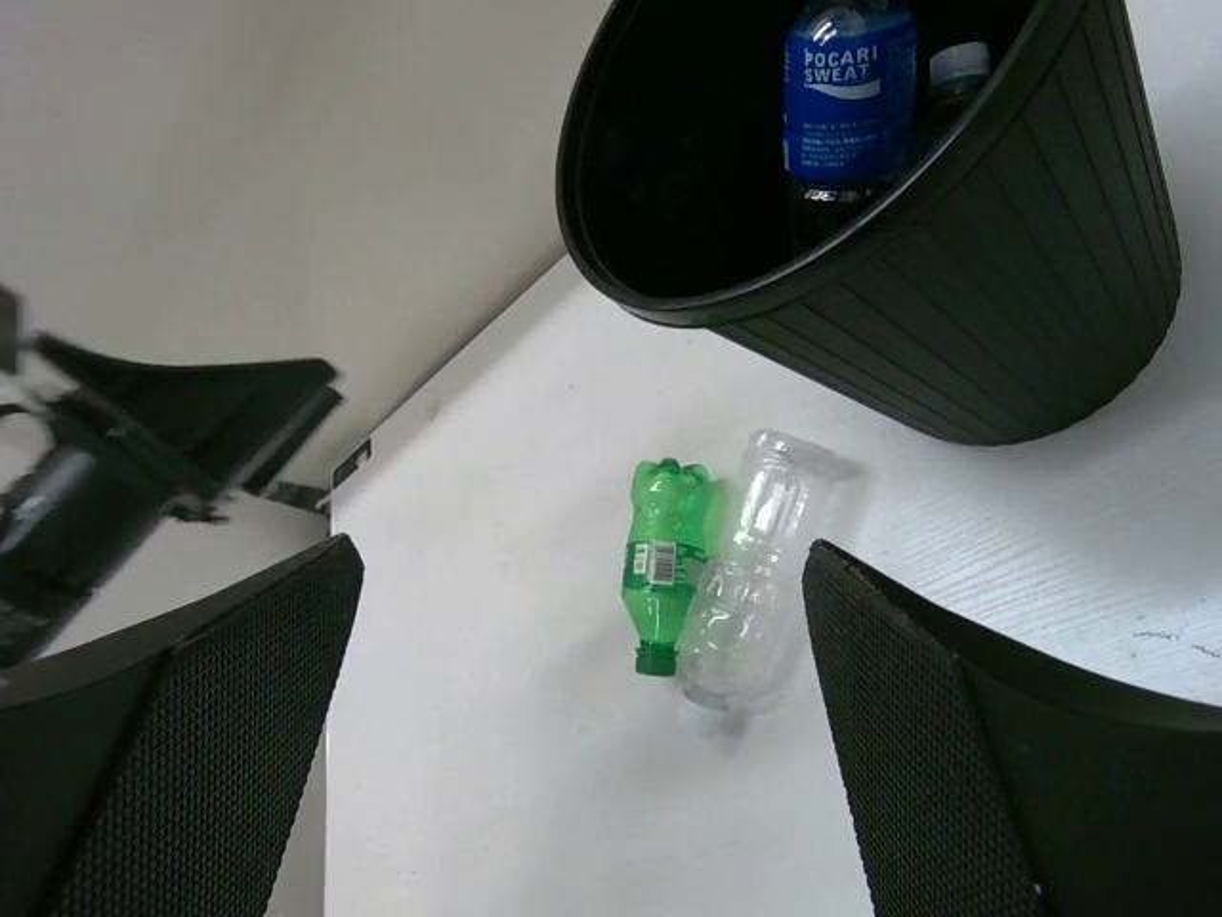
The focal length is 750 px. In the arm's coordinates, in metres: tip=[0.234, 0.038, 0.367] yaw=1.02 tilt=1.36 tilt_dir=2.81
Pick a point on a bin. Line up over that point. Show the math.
Bin: at (974, 268)
Where the gripper would land: (1090, 685)
Error right in the picture ≈ 0.041 m (as if seen from straight overhead; perspective puts the point's pixel left of the landing spot)
Error up in the picture ≈ 0.130 m
Picture right, in the arm's axes = (cos(yaw), sin(yaw)) = (cos(1.02), sin(1.02)) = (0.523, 0.852)
Picture up, in the arm's axes = (-sin(yaw), cos(yaw)) = (-0.852, 0.523)
Move = error right * picture right + error up * picture up = 0.041 * (0.523, 0.852) + 0.130 * (-0.852, 0.523) = (-0.089, 0.103) m
Goal = tip + move = (0.234, 0.038) + (-0.089, 0.103) = (0.145, 0.141) m
Distance to move = sqrt((-0.089)^2 + 0.103^2) = 0.136 m
Lined up before moving (within 0.02 m)? 0.136 >= 0.02, so no
